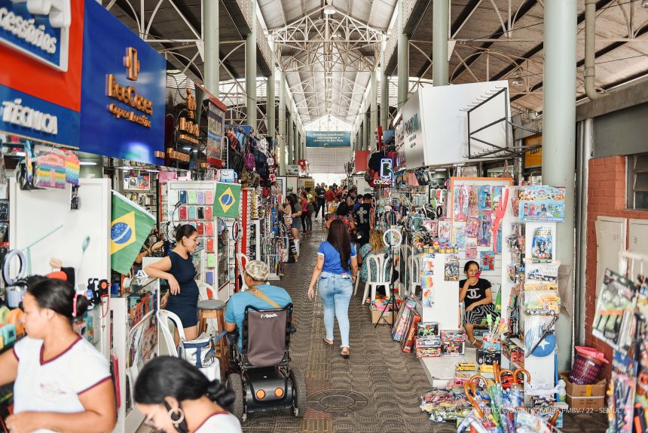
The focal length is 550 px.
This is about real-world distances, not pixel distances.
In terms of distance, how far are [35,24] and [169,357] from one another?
2328mm

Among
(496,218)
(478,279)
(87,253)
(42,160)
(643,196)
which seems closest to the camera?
(42,160)

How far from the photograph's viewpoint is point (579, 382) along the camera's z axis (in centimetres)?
482

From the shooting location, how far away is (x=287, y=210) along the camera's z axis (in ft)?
45.7

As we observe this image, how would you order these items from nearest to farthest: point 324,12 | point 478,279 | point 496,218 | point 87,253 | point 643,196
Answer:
point 87,253, point 643,196, point 496,218, point 478,279, point 324,12

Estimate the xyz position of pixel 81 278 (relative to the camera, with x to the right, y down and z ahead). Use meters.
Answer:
(-1.55, 0.40, 3.50)

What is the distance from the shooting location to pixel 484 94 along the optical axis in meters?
7.37

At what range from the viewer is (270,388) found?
4.38 metres

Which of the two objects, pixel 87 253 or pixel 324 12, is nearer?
pixel 87 253

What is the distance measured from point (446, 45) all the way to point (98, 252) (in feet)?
25.8

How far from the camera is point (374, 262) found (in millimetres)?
8344

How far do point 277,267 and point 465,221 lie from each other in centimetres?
573

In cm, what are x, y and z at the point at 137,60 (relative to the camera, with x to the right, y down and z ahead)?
(-174, -145, 512)

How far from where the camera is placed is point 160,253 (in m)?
6.52

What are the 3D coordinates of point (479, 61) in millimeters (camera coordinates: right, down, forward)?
(5284, -5258, 18594)

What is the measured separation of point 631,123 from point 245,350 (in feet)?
12.0

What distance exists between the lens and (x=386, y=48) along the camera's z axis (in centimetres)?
1936

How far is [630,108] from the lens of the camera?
457 centimetres

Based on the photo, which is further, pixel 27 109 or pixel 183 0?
pixel 183 0

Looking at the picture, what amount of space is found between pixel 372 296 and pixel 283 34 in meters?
16.6

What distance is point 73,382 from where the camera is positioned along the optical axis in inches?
86.7

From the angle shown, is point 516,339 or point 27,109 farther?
point 516,339

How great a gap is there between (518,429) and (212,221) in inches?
187
